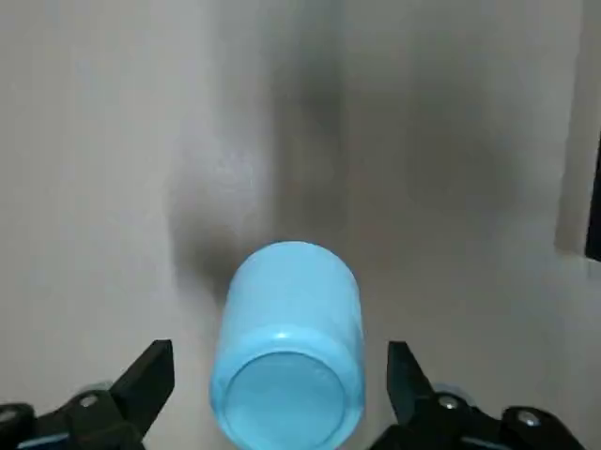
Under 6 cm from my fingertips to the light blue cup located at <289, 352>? yes
